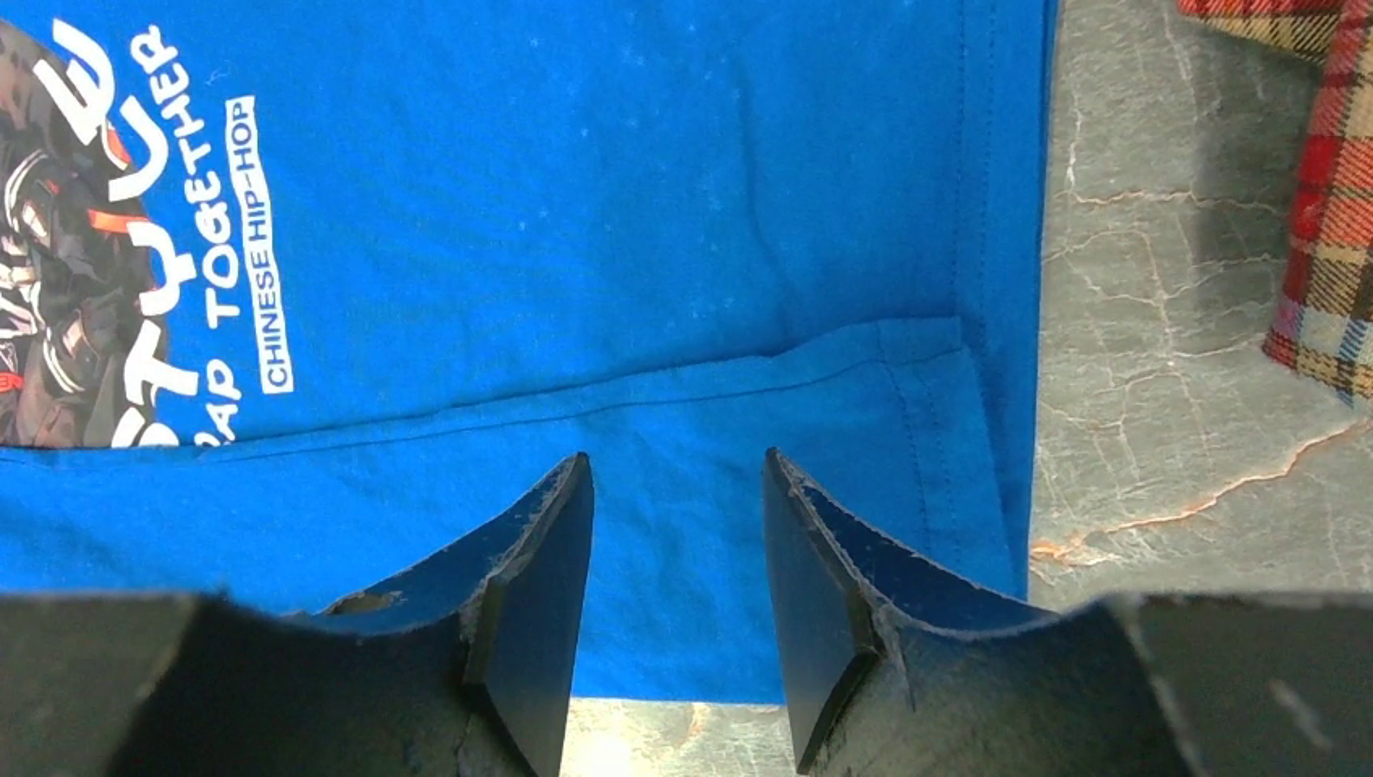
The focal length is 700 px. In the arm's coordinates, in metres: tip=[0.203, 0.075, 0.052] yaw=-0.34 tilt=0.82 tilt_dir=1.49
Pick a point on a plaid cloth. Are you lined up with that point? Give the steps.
Plaid cloth: pixel (1318, 340)
Spot straight below the gripper: (718, 437)
Gap right in the picture ≈ 0.115 m
Gap up in the picture ≈ 0.028 m
Picture right, in the arm's axes = (cos(yaw), sin(yaw)) = (cos(-0.34), sin(-0.34)) = (0.943, -0.333)
Picture up, in the arm's axes = (-sin(yaw), cos(yaw)) = (0.333, 0.943)
Move = gap right × picture right + gap up × picture up = 0.115 × (0.943, -0.333) + 0.028 × (0.333, 0.943) = (0.118, -0.012) m
Target = tip + move = (0.203, 0.075) + (0.118, -0.012) = (0.321, 0.063) m
Length of the move = √(0.118² + (-0.012)²) = 0.119 m
Lined up (within 0.02 m)? 0.119 ≥ 0.02, so no
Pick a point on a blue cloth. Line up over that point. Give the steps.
Blue cloth: pixel (654, 225)
Spot straight below the gripper: (718, 437)
Gap right in the picture ≈ -0.018 m
Gap up in the picture ≈ 0.056 m
Picture right, in the arm's axes = (cos(yaw), sin(yaw)) = (cos(-0.34), sin(-0.34)) = (0.943, -0.333)
Picture up, in the arm's axes = (-sin(yaw), cos(yaw)) = (0.333, 0.943)
Move = gap right × picture right + gap up × picture up = -0.018 × (0.943, -0.333) + 0.056 × (0.333, 0.943) = (0.002, 0.059) m
Target = tip + move = (0.203, 0.075) + (0.002, 0.059) = (0.205, 0.134) m
Length of the move = √(0.002² + 0.059²) = 0.059 m
Lined up already (within 0.02 m)? 0.059 ≥ 0.02, so no
